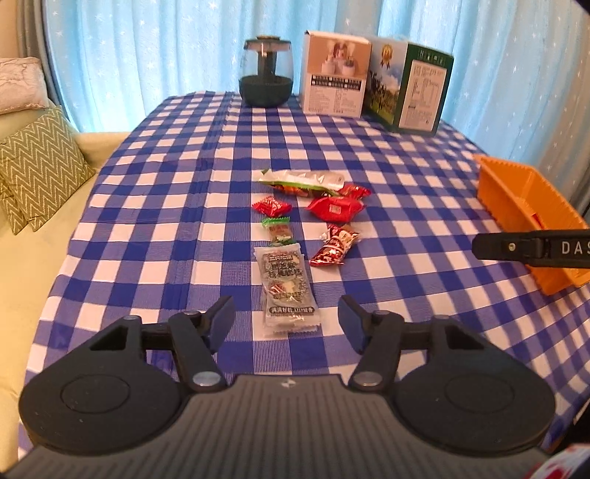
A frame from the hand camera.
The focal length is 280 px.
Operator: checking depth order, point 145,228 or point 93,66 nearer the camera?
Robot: point 145,228
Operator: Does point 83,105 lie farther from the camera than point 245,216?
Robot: yes
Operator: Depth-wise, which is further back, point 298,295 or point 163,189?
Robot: point 163,189
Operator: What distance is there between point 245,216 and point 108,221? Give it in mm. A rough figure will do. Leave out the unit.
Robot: 171
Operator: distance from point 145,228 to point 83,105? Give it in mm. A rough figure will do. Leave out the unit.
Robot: 1171
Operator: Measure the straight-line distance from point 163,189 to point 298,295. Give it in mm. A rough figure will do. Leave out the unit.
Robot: 236
